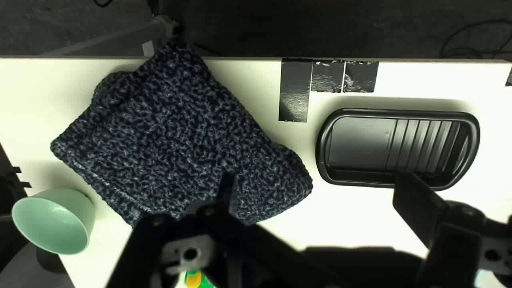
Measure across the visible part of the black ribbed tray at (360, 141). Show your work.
Actual size ≈ 26.0 cm
Edges: (316, 145), (477, 152)
Size in pixels = √((477 - 316)² + (152 - 145)²) = 161 px
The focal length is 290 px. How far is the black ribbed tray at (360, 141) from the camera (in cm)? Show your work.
Distance = focal length × actual size / size in pixels = 290 × 26.0 / 161 = 46.8 cm
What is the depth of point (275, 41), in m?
1.25
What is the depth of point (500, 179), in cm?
53.0
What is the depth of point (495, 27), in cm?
112.7
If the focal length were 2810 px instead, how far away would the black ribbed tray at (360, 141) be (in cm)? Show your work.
Distance = focal length × actual size / size in pixels = 2810 × 26.0 / 161 = 453.8 cm
